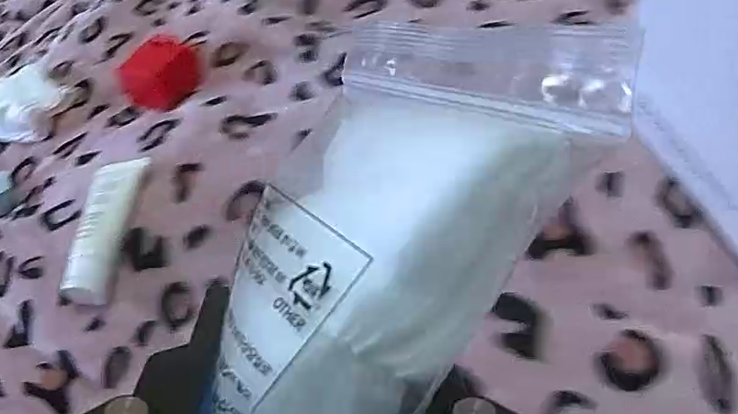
### Estimate the real-world distance between the red block located at x=162, y=72 and the small tube located at x=116, y=184. (in mm) Number only.
112

### Estimate the red block's real width, not how big it looks in the image. (in mm) Number only.
66

### Which one is closer to the lens, the small tube located at x=116, y=184 or the red block, in this image?
small tube

